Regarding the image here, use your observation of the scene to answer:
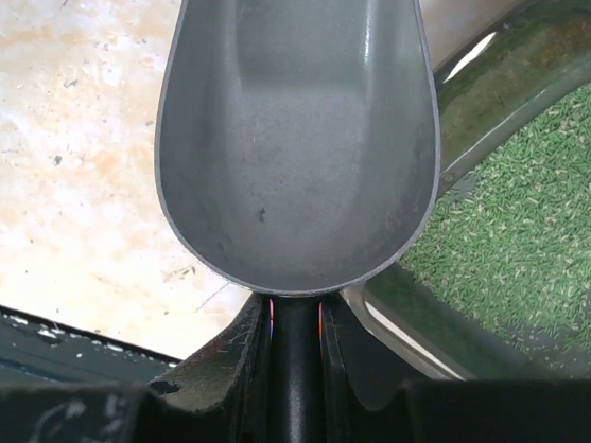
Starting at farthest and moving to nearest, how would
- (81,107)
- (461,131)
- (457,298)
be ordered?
(457,298) → (81,107) → (461,131)

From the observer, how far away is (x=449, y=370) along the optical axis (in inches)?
13.35

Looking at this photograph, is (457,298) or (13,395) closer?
(13,395)

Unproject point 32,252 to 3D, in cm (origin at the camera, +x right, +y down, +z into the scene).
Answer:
(-23.3, 2.8, 41.4)

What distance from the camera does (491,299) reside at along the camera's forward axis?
39.1 centimetres

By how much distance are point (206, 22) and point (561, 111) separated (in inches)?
11.07

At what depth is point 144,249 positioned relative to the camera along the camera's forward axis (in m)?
0.403

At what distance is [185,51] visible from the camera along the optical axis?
0.448ft

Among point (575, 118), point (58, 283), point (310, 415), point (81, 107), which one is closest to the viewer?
point (310, 415)

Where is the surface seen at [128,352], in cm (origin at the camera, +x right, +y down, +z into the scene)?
(-16.3, 12.9, 45.3)

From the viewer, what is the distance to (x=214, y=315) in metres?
0.428

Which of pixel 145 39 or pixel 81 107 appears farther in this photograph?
pixel 81 107

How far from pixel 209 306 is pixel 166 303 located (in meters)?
0.040

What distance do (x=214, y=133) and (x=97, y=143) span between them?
0.843 feet

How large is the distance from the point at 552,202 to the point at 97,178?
36.1 cm

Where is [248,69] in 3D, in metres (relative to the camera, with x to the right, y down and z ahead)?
(-0.015, -0.049, 0.150)

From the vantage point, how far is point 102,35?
332 mm

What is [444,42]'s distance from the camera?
12.42 inches

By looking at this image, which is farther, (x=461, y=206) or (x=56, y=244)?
(x=56, y=244)

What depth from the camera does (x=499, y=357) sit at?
40.8 centimetres

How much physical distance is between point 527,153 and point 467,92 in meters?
0.118

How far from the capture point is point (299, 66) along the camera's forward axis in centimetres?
15.0

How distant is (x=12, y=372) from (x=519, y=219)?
1.643ft
